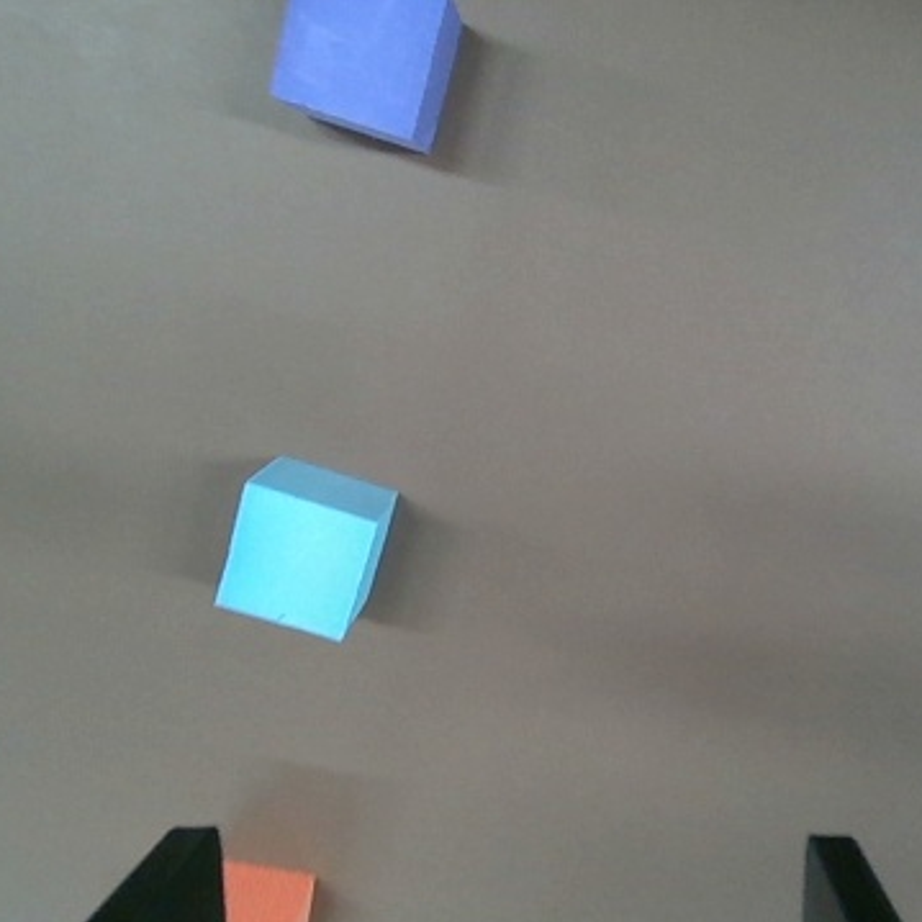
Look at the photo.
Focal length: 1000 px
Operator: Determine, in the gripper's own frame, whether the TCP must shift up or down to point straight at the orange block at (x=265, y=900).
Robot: down
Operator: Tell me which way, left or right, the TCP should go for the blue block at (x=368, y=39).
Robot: left
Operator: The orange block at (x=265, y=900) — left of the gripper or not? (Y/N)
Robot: Y
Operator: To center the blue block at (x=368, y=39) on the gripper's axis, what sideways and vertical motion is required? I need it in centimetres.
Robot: 7.5 left, 21.4 up
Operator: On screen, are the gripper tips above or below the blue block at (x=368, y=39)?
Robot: below
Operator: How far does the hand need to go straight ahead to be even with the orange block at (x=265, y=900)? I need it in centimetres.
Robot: 34.4
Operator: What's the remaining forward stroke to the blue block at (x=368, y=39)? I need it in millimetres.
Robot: 260
